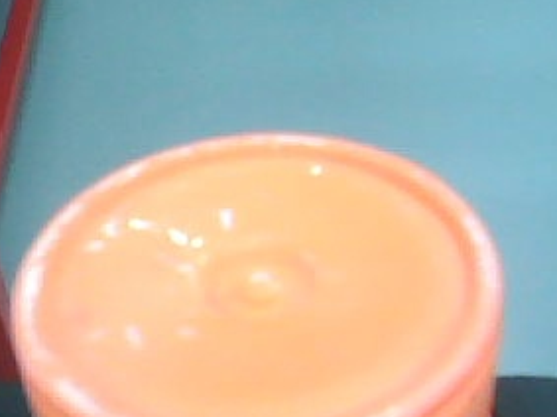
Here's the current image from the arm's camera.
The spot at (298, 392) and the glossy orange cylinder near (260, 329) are 0.009 meters apart.
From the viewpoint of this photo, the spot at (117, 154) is 1.602 meters away.
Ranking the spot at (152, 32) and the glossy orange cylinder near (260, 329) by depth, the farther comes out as the spot at (152, 32).
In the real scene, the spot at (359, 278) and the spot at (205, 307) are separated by 0.017 meters, point to point.
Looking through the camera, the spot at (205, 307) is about 0.101 meters away.
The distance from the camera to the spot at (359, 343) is 0.096 meters.
